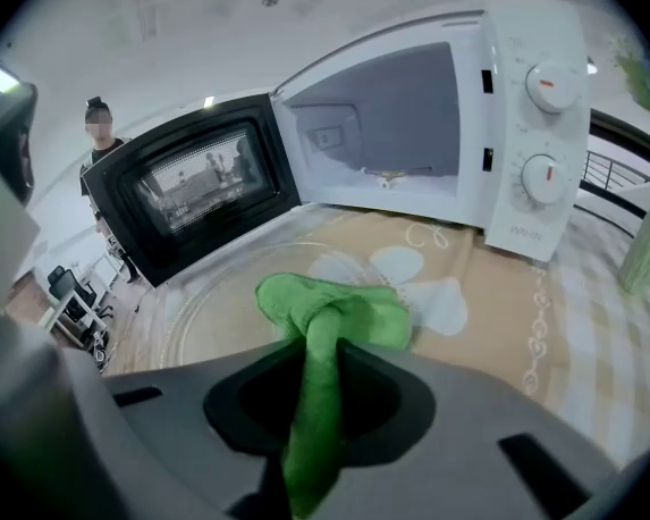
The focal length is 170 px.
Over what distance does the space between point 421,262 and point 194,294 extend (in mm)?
299

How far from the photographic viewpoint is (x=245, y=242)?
0.993ft

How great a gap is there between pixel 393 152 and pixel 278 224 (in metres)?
0.325

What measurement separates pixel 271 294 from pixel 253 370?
7.5 centimetres

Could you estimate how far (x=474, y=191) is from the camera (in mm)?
148

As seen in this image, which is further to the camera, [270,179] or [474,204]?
[270,179]

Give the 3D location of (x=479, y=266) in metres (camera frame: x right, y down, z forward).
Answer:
(0.160, 0.008, 0.142)

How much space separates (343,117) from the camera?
356mm

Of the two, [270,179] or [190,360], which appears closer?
[190,360]

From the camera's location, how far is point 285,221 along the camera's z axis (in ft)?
1.099

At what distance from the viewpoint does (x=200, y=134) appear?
0.632ft

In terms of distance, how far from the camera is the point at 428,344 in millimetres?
106

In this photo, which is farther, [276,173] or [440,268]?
[276,173]

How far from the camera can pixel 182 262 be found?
24.9 cm

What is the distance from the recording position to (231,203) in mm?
281

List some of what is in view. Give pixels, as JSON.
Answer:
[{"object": "glass plate", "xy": [211, 293]}, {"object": "open microwave", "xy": [435, 118]}]

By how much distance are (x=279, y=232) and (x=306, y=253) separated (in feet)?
0.341

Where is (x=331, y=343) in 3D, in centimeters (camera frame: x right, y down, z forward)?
(0.4, 5.2, 10.1)
